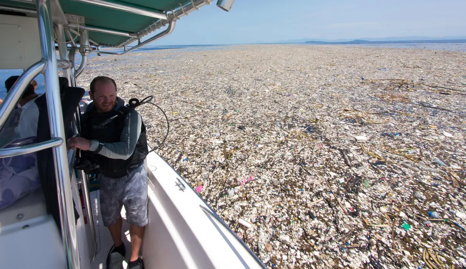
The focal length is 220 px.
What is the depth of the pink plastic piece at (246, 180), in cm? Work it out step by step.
Edges: (239, 183), (254, 176)
Physical span ≈ 22.5 cm
Apparent span = sqrt((254 - 239)^2 + (183 - 176)^2) = 17 px
Depth = focal length * physical span / apparent span = 220 * 22.5 / 17 = 291.2 cm
